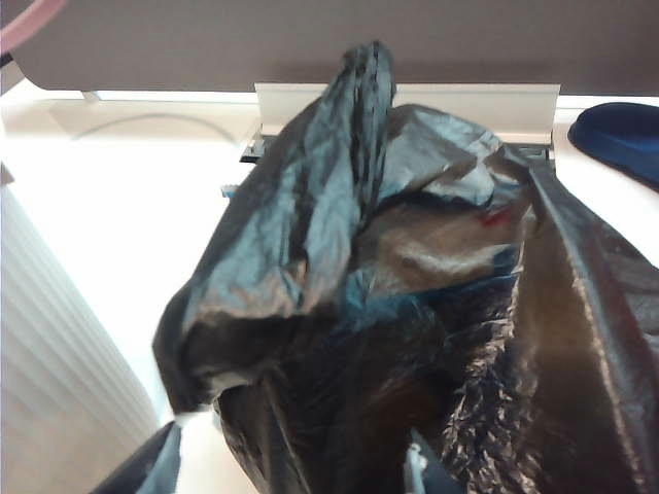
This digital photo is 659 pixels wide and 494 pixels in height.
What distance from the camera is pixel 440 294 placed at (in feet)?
0.514

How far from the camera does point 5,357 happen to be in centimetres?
19.2

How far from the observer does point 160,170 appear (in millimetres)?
612

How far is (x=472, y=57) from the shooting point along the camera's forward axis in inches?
22.10

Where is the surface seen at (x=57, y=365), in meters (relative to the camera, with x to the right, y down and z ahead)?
(-0.134, 0.058, 0.226)

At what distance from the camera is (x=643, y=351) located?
0.479 ft

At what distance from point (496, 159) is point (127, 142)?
62.6 centimetres

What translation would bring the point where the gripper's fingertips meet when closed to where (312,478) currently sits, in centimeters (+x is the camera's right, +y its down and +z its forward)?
(0.2, 3.5, 5.1)

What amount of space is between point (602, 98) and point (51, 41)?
0.761 meters

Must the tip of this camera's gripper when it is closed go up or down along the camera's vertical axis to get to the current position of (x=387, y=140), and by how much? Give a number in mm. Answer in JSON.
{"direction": "up", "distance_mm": 71}

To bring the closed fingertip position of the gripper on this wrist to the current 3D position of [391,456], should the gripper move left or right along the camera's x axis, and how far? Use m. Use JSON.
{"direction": "right", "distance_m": 0.026}

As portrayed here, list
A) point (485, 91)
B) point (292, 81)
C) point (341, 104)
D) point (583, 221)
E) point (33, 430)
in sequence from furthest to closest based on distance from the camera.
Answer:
point (292, 81)
point (485, 91)
point (33, 430)
point (583, 221)
point (341, 104)

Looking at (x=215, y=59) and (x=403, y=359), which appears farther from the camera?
(x=215, y=59)

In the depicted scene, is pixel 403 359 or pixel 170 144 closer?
pixel 403 359

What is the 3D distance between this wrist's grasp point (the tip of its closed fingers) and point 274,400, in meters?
0.046

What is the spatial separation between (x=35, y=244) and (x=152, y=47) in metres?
0.524

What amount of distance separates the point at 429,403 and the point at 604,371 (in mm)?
53

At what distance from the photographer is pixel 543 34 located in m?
0.523

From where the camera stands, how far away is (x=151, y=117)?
714 mm

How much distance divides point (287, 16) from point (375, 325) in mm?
538

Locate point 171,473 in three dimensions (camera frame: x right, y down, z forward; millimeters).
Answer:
(-32, 45, 92)

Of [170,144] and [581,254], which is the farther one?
[170,144]

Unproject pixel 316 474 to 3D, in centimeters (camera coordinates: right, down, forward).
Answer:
(-0.6, 7.1, 14.6)

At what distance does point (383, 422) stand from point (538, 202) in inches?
3.59

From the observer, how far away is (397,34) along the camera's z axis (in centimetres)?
56.2

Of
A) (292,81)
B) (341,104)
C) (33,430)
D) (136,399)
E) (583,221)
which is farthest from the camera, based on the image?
(292,81)

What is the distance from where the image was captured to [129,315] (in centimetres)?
44.8
